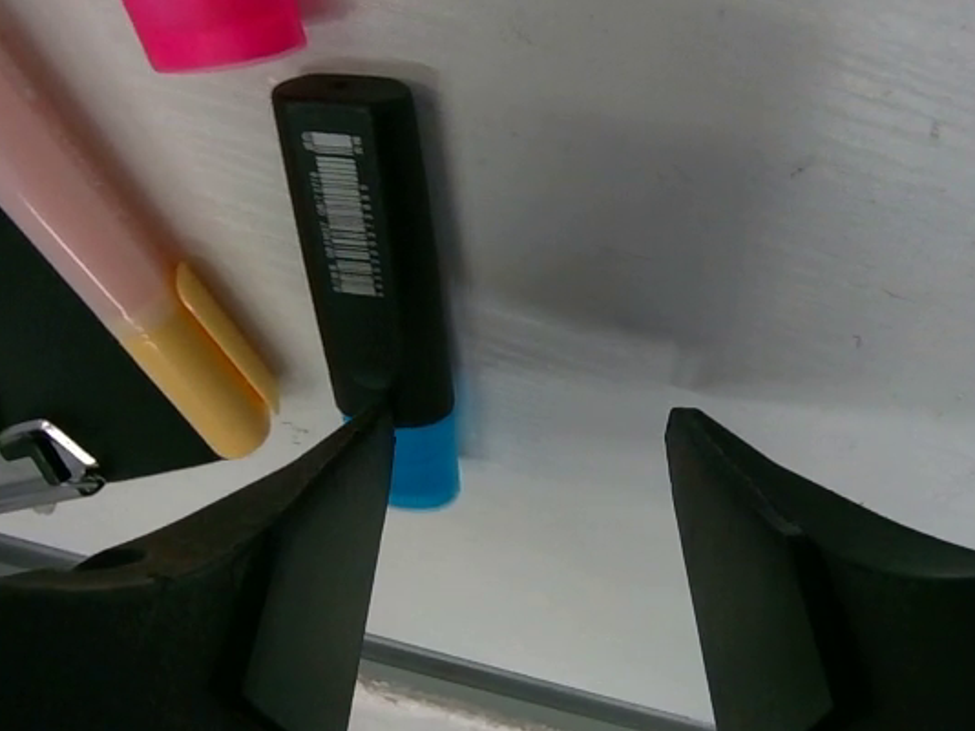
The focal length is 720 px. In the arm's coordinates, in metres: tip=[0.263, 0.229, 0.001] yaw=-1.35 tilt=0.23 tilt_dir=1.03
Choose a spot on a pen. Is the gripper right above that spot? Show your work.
Pen: at (10, 139)
Going straight down, the gripper lands at: (540, 374)
Error right in the image ≈ -0.090 m
Error up in the image ≈ 0.059 m
Image right, in the arm's axes = (cos(yaw), sin(yaw)) = (cos(-1.35), sin(-1.35)) = (0.219, -0.976)
Image up, in the arm's axes = (-sin(yaw), cos(yaw)) = (0.976, 0.219)
Move = error right * image right + error up * image up = -0.090 * (0.219, -0.976) + 0.059 * (0.976, 0.219) = (0.038, 0.101) m
Target = tip + move = (0.263, 0.229) + (0.038, 0.101) = (0.301, 0.330) m
Length of the move = sqrt(0.038^2 + 0.101^2) = 0.108 m
Lined up (within 0.02 m)? 0.108 >= 0.02, so no
